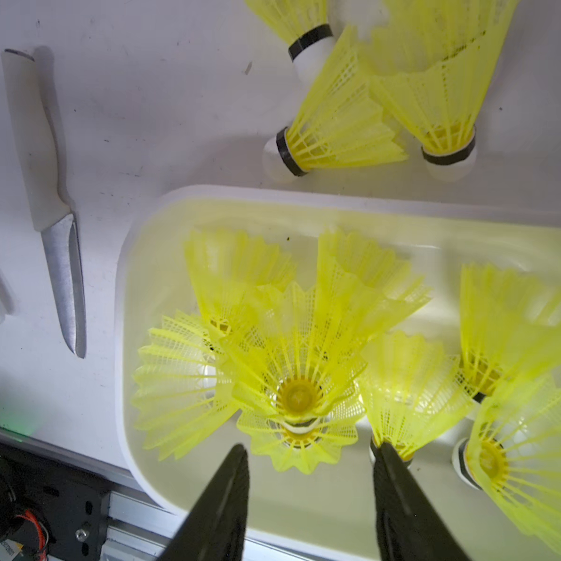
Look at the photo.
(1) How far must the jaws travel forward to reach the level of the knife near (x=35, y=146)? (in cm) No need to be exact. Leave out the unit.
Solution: 17
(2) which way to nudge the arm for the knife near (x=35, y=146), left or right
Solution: left
